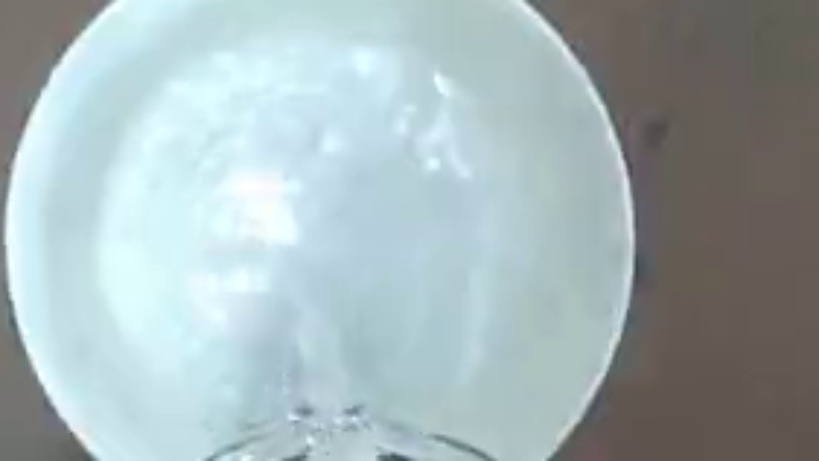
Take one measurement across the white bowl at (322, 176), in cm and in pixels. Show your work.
Actual size ~ 11.7 cm
Edges: (7, 224), (626, 187)
Size in pixels = sqrt((626 - 7)**2 + (224 - 187)**2) = 620 px
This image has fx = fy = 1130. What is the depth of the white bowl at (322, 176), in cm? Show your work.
Depth = focal length * actual size / size in pixels = 1130 * 11.7 / 620 = 21.3 cm
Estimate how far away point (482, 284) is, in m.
0.231
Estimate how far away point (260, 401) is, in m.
0.234
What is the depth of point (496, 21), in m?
0.219
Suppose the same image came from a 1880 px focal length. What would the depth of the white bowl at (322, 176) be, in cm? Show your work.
Depth = focal length * actual size / size in pixels = 1880 * 11.7 / 620 = 35.5 cm
